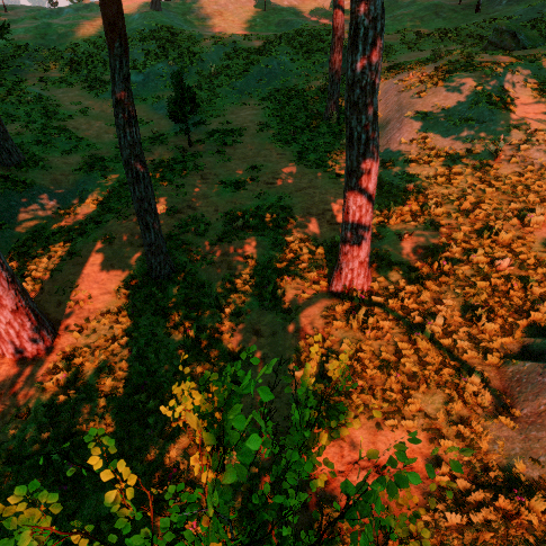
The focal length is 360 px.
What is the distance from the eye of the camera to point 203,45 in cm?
2921

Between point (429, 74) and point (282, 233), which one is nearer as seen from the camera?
point (282, 233)

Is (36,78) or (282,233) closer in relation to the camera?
(282,233)

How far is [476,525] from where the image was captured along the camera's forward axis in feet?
18.6

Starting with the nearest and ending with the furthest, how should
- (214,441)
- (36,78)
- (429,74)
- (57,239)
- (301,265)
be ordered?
(214,441)
(301,265)
(57,239)
(429,74)
(36,78)

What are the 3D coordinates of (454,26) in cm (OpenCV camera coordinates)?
(1487, -2026, 3113)

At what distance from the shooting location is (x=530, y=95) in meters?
16.3

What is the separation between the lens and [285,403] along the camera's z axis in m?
7.88

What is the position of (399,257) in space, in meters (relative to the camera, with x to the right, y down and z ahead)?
(3.71, -0.45, 10.86)

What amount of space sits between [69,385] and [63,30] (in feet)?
117

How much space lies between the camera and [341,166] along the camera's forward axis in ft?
55.1

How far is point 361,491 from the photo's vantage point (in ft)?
7.50

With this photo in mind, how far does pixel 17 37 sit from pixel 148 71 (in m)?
14.3

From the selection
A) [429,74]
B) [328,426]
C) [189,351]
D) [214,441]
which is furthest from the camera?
[429,74]

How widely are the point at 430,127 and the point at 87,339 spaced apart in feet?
52.2

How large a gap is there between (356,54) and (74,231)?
11.0 m

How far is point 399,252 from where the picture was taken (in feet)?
36.2

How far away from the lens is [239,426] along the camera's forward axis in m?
2.18

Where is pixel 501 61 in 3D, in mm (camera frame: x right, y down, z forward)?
(10993, -10182, 18265)

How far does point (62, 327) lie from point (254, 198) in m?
8.76

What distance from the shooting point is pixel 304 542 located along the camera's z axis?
3789 mm

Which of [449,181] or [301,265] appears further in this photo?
[449,181]

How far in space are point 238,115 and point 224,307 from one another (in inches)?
667
